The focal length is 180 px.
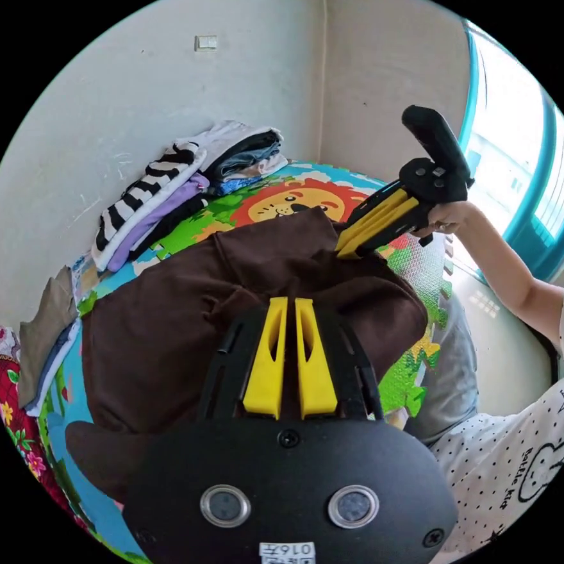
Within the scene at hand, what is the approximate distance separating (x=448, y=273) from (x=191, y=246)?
0.668 metres

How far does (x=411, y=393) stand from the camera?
19.7cm

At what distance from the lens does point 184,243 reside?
48.4 cm

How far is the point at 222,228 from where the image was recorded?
0.506m

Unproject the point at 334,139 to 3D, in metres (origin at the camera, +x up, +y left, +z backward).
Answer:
(1.426, -0.489, -1.433)

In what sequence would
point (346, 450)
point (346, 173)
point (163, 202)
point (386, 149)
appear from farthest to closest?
point (386, 149)
point (346, 173)
point (163, 202)
point (346, 450)

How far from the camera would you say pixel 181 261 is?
40.5cm

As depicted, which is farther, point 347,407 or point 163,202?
point 163,202

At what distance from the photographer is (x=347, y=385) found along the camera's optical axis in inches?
2.47

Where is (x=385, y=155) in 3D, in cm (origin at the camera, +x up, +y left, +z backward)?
(119.5, -92.1, -126.8)

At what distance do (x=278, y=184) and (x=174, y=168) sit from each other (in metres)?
0.405

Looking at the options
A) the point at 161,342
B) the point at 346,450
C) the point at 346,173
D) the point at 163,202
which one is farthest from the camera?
the point at 346,173

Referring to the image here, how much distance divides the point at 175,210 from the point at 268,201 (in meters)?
0.316

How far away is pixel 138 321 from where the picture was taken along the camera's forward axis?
0.311 m

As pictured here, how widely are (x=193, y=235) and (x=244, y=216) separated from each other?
166mm

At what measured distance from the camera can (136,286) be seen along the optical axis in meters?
0.381

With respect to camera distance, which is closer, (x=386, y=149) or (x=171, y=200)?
(x=171, y=200)

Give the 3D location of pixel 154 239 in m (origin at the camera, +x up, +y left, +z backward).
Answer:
(0.145, 0.417, -0.505)

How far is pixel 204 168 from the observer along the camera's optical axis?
1.869 ft

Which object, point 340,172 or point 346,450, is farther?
point 340,172

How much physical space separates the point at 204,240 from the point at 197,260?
8.1 centimetres

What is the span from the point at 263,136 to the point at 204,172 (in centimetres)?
29.3

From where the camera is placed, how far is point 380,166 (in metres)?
1.376
